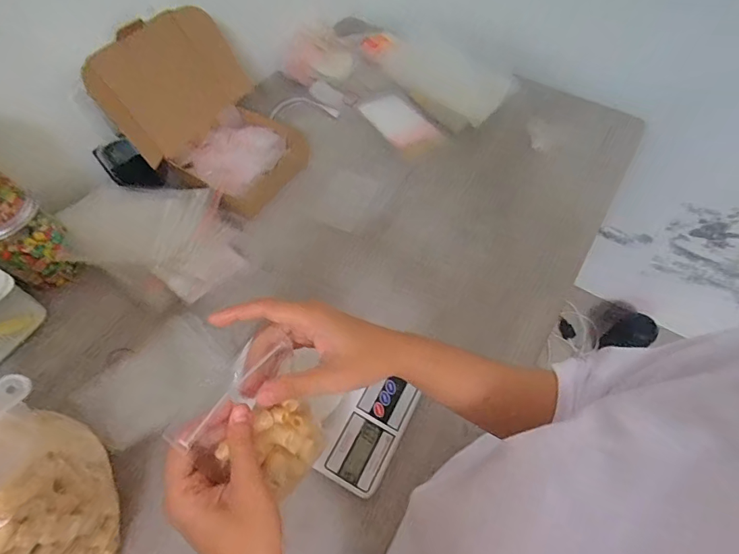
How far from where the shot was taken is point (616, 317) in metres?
1.393

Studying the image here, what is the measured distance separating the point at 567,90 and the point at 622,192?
1.294ft

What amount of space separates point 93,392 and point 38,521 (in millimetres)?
240

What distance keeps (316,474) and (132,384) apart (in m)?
0.258

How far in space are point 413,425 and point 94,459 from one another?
332 millimetres

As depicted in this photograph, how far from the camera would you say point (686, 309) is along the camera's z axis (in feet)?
4.173

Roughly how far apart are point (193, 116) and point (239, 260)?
0.280 metres

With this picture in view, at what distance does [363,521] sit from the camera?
1.517 feet

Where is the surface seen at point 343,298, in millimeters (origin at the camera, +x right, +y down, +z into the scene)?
(-40, 33, 655)

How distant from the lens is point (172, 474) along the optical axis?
258 millimetres

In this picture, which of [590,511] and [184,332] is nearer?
[590,511]

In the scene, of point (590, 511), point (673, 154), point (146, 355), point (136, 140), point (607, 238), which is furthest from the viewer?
point (607, 238)

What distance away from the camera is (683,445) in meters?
0.209

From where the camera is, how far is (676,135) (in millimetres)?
908

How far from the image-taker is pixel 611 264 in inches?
50.88

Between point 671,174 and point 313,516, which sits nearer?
point 313,516

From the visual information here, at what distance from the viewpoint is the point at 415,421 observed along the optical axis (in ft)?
1.661

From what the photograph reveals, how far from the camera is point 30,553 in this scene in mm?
317

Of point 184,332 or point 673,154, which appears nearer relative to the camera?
point 184,332

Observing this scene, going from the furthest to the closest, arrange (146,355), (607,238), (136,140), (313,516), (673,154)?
(607,238) → (673,154) → (136,140) → (146,355) → (313,516)

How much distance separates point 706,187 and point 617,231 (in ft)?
0.776

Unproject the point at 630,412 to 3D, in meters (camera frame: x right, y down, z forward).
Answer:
(0.151, 0.078, 0.245)

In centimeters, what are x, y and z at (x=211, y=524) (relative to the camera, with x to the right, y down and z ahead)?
(-9.6, 14.9, 25.6)
